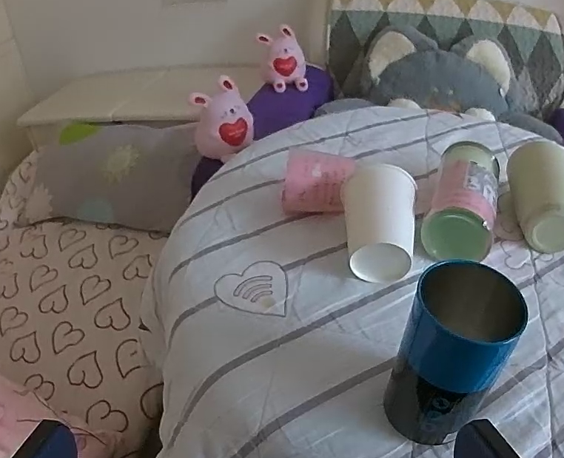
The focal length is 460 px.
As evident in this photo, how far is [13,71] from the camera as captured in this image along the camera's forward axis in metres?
1.745

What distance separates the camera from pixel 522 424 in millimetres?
271

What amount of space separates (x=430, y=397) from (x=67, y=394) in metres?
0.786

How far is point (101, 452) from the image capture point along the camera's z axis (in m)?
0.593

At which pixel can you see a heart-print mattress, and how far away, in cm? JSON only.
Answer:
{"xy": [44, 317], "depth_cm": 95.7}

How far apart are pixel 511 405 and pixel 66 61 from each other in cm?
201.5

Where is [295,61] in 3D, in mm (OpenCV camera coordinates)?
(36, -416, 1082)

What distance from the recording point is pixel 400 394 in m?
0.265

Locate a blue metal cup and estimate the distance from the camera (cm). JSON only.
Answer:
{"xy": [454, 357], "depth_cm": 22.0}

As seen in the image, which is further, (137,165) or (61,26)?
(61,26)

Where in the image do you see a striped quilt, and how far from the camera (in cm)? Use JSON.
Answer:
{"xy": [317, 413], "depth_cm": 29.7}

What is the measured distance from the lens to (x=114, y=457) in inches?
24.50

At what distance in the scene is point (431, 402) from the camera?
9.66 inches

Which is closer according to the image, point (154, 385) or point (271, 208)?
point (271, 208)

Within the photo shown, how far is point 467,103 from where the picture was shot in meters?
1.017

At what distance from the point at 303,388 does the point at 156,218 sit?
90.6 centimetres

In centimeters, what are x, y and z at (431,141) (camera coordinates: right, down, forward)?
(19.8, -12.0, 57.9)

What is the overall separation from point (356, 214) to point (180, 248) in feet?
0.583

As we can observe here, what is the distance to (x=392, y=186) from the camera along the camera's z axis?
0.391 meters

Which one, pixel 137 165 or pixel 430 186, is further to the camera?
pixel 137 165
